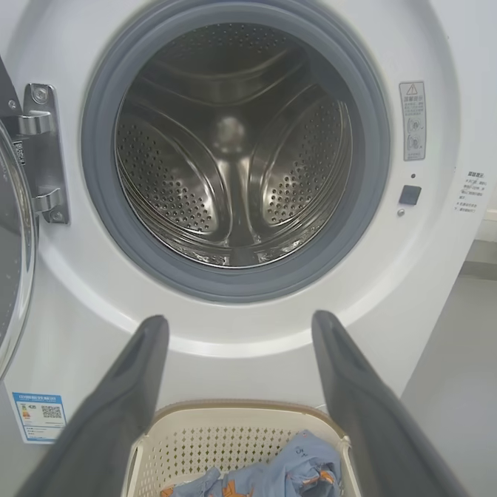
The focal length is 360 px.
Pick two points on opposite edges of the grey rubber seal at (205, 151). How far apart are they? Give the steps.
Physical size ≈ 32.6 cm
Endpoints: (81, 151), (389, 151)
Size in the image = 389 − 81 = 308 px
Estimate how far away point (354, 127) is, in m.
0.399
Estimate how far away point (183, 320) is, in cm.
47.7
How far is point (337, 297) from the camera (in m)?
0.482
